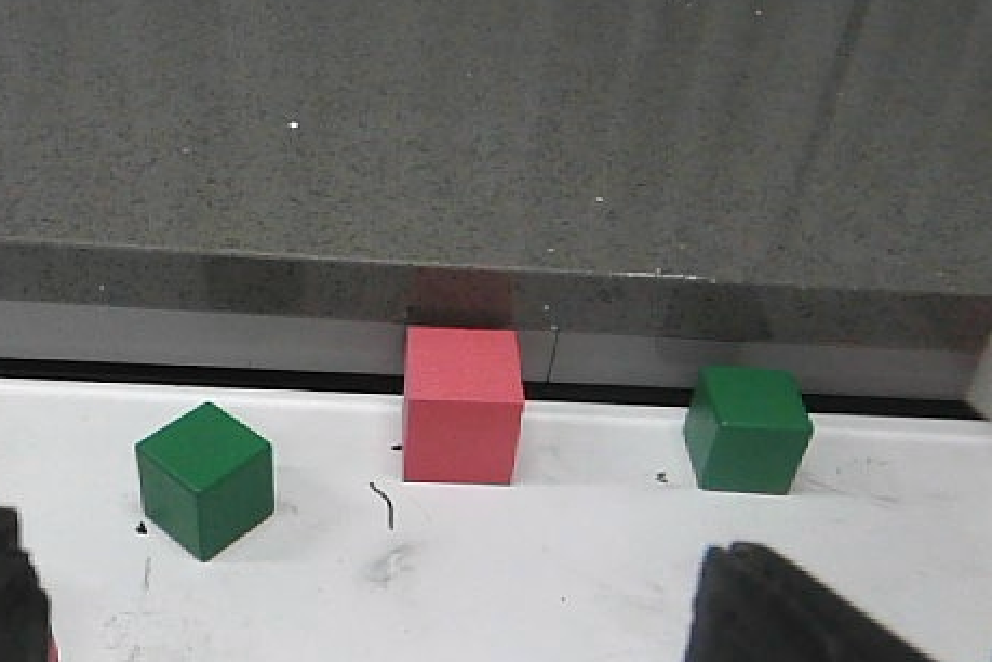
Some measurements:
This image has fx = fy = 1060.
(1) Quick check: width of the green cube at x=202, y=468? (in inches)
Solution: Around 2.8 in
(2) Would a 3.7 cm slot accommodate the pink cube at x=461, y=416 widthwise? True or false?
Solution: False
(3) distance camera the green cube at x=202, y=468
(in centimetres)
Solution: Around 50.4 cm
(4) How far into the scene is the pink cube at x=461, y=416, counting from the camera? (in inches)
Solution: Around 21.2 in
